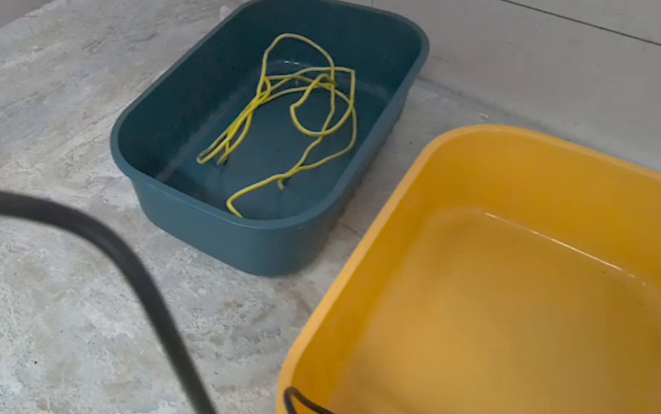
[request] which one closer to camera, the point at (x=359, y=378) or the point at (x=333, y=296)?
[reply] The point at (x=333, y=296).
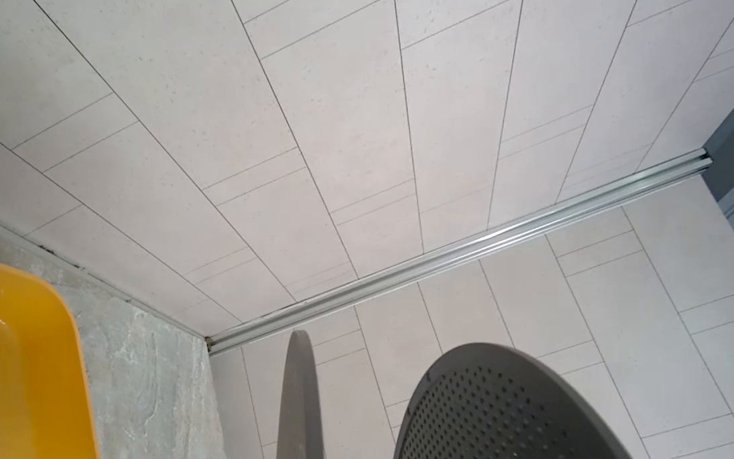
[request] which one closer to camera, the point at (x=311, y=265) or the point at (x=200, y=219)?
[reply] The point at (x=200, y=219).
